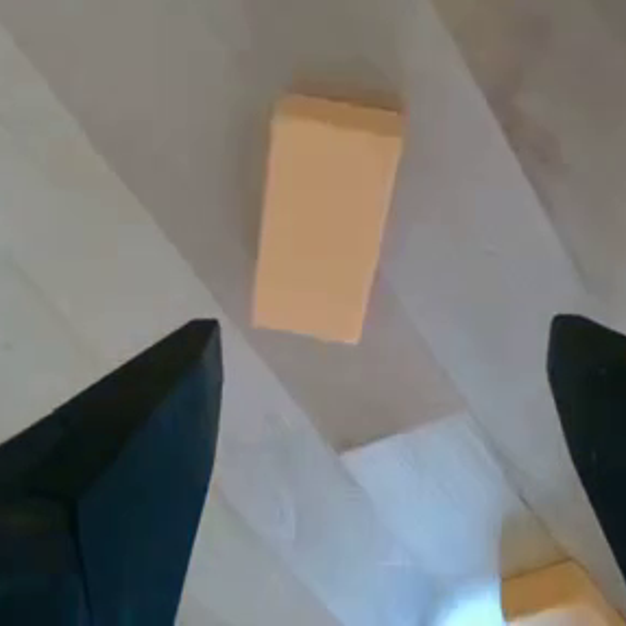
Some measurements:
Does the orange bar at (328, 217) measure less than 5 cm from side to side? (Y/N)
Y
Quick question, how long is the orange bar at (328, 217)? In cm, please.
Roughly 6.2 cm at its longest.
